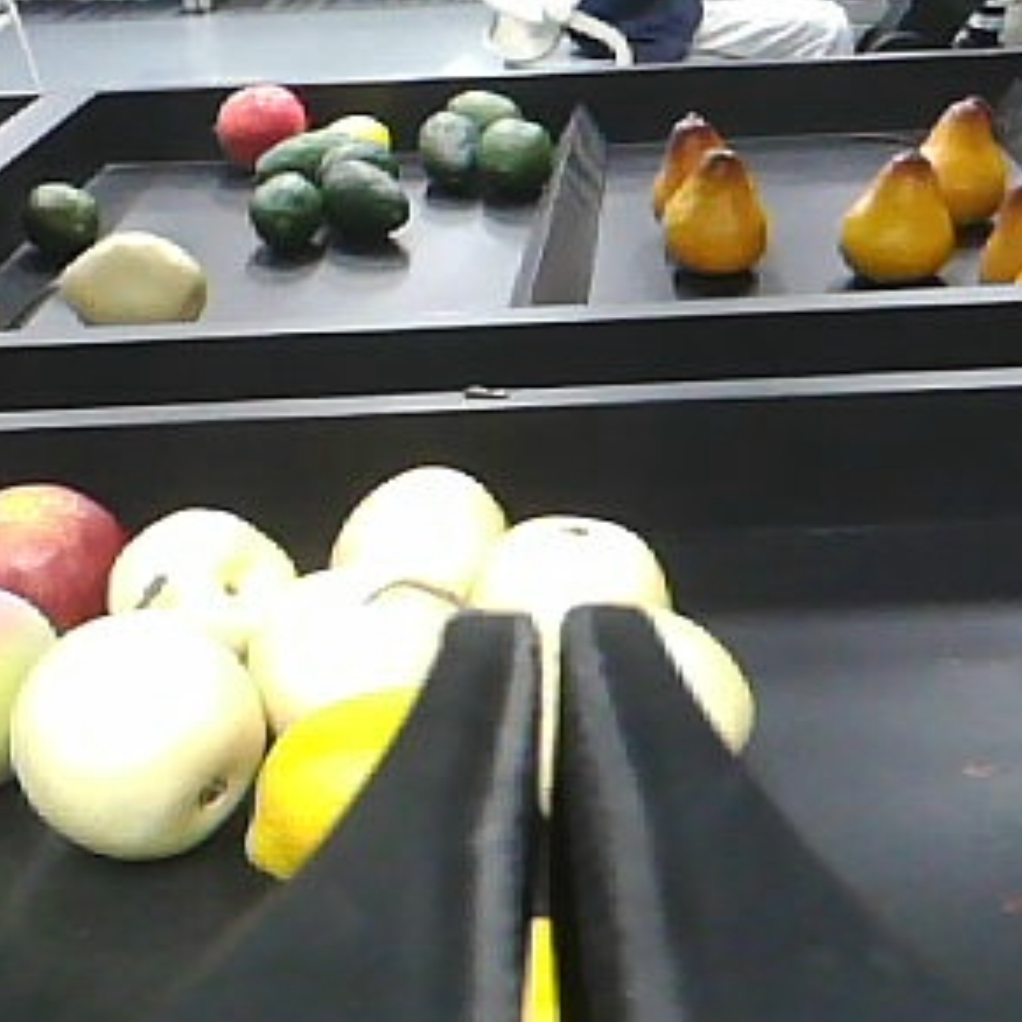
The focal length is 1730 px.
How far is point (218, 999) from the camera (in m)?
0.071
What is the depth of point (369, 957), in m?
0.075
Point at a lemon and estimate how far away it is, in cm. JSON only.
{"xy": [313, 775], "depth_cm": 56.5}
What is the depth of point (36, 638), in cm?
67.1
